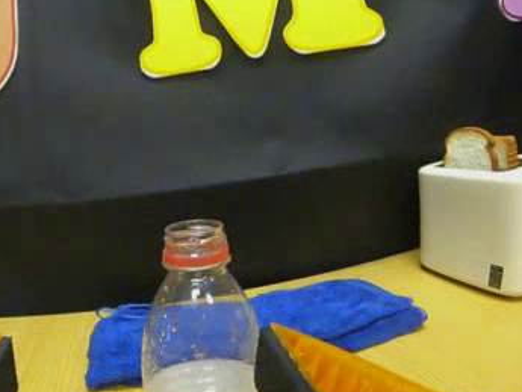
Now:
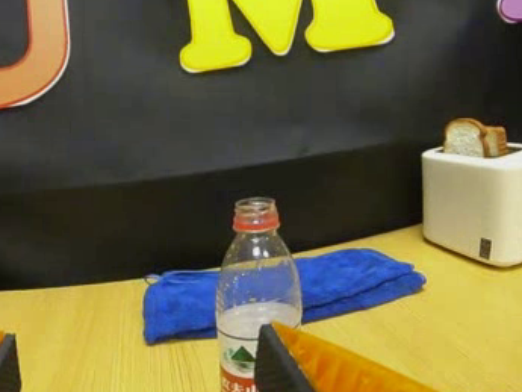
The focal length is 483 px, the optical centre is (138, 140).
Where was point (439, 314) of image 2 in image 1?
[443, 354]
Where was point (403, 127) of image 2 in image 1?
[395, 139]
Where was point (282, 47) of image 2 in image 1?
[256, 48]
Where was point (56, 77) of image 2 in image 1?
[2, 83]
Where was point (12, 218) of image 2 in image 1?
out of view
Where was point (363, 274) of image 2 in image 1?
[352, 310]
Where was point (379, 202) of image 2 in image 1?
[368, 224]
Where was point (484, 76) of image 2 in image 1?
[487, 80]
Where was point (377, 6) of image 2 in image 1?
[365, 2]
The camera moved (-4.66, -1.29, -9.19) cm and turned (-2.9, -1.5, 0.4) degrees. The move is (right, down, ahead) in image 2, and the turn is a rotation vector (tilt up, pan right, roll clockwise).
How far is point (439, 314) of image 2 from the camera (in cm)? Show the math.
Match in image 1: (443, 354)
Lens distortion: too large to triangulate
Estimated depth ≈ 41.8 cm
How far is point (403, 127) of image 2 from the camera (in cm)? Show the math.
Match in image 1: (395, 139)
Lens distortion: too large to triangulate
Estimated depth ≈ 68.0 cm
